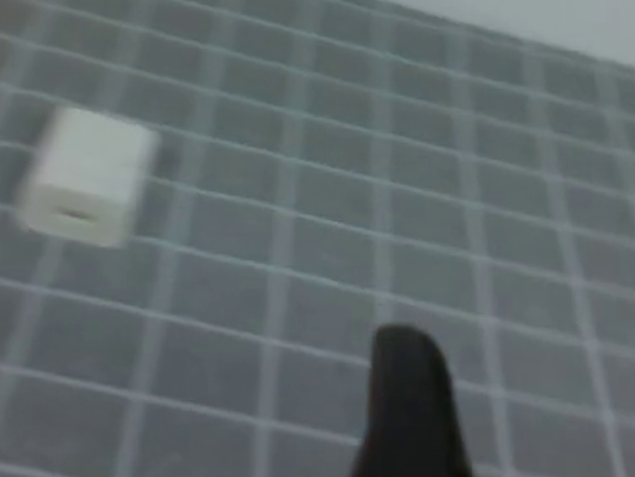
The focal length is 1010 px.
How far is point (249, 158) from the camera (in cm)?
49.0
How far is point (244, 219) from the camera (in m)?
0.458
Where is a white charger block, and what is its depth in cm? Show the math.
Location: (81, 195)
Endpoints: (68, 238), (103, 116)
Size in the image = √((103 - 68)² + (238 - 116)²) = 127 px
Actual size ≈ 5.6 cm
Distance = focal length · actual size / size in the image = 1010 · 5.6 / 127 = 44.5 cm
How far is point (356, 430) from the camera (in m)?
0.388
